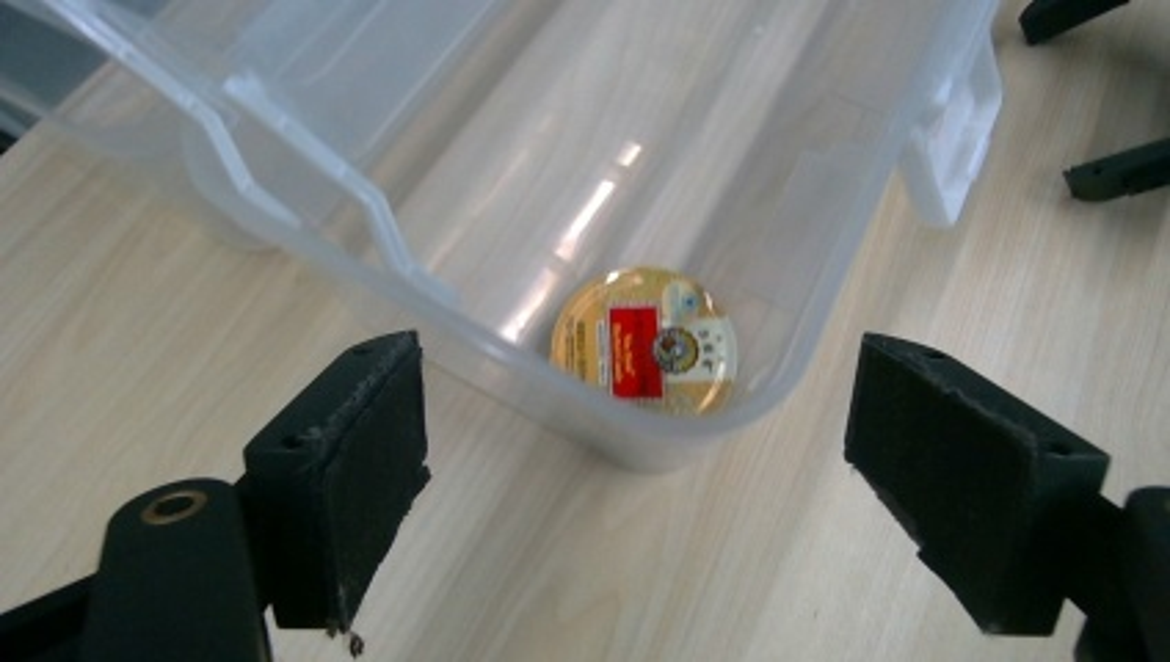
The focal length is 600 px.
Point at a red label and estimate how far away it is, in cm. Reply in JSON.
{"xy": [649, 337], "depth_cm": 22.7}
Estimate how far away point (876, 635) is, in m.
0.212
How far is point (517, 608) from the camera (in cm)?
21.8
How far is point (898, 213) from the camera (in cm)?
27.6
